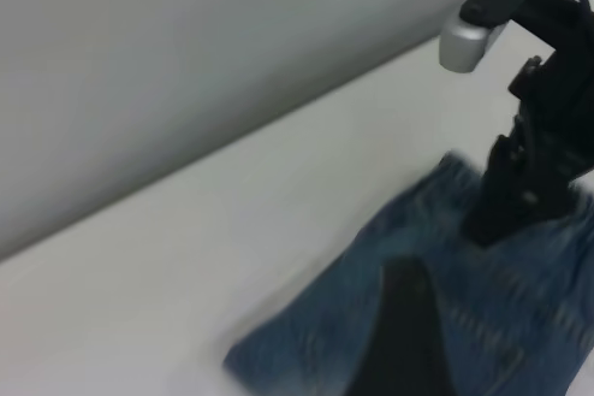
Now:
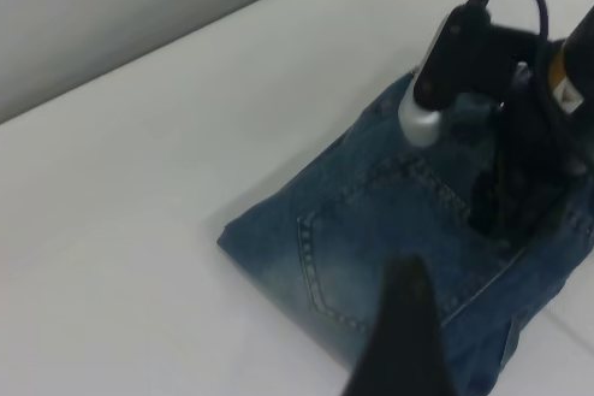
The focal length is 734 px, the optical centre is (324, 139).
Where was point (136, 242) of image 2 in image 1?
[142, 363]
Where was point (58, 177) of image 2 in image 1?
[69, 299]
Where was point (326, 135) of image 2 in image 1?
[328, 252]
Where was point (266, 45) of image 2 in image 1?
[270, 166]
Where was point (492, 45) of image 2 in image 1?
moved
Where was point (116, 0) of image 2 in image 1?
[130, 128]
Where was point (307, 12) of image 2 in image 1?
[309, 134]
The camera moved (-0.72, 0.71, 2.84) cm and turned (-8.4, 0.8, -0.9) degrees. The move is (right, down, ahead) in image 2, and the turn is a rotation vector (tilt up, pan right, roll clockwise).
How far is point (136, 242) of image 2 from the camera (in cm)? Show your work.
Match in image 1: (142, 363)
Lens distortion: small
Corrected for the turn = (142, 363) rotated by (8.4, -0.8, 0.9) degrees = (135, 247)
Disparity in y = 247 − 242 = 5 px, too small to triangulate
Depth by eye ≈ 51.8 cm
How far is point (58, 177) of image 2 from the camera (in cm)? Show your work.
Match in image 1: (69, 299)
Lens distortion: small
Corrected for the turn = (69, 299) rotated by (8.4, -0.8, 0.9) degrees = (61, 186)
Disparity in y = 186 − 177 = 9 px, too small to triangulate
Depth by eye ≈ 54.3 cm
